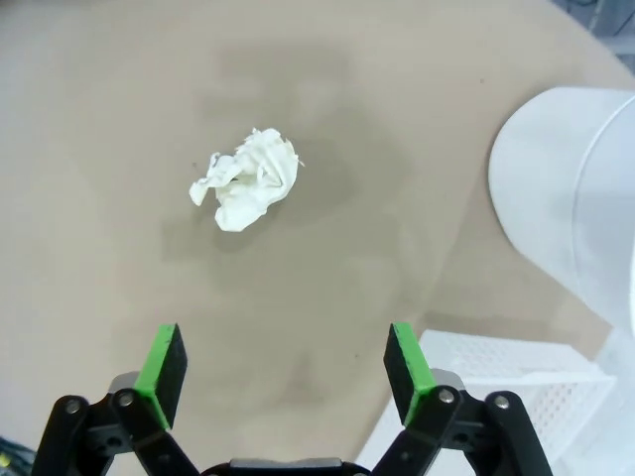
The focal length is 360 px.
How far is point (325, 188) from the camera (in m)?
0.224
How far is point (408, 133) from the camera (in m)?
0.216
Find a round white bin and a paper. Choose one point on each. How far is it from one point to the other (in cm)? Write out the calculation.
Round white bin: at (563, 154), depth: about 16.0 cm
Paper: at (252, 178), depth: about 19.2 cm
Gap across the image: about 16.9 cm
Depth gap = 19.2 - 16.0 = 3.2 cm
Total distance = sqrt(gap across the image^2 + depth gap^2) = sqrt(16.9^2 + 3.2^2) = 17.2 cm
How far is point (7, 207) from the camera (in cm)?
19.9
